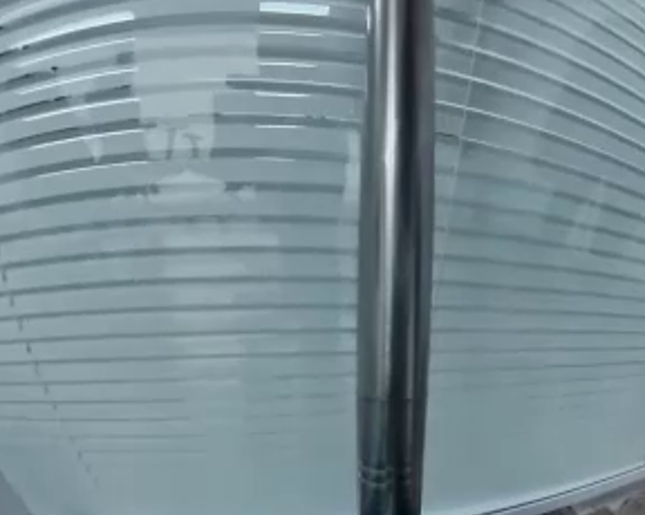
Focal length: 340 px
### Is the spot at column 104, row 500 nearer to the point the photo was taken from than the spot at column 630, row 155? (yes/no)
No

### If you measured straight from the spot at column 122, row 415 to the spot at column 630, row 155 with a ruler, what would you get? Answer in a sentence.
Measured point to point, the spot at column 122, row 415 and the spot at column 630, row 155 are 58.5 centimeters apart.

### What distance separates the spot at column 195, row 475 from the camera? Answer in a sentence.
The distance from the camera to the spot at column 195, row 475 is 32.7 centimeters.

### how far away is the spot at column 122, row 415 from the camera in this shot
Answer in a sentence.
By my estimate, the spot at column 122, row 415 is 30.1 centimeters from the camera.

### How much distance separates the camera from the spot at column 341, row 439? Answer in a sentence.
The spot at column 341, row 439 has a depth from the camera of 33.0 centimeters.

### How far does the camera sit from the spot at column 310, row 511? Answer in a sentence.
The picture puts the spot at column 310, row 511 at a depth of 35.4 centimeters.

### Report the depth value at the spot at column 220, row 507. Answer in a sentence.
The range from the camera to the spot at column 220, row 507 is 34.1 centimeters.

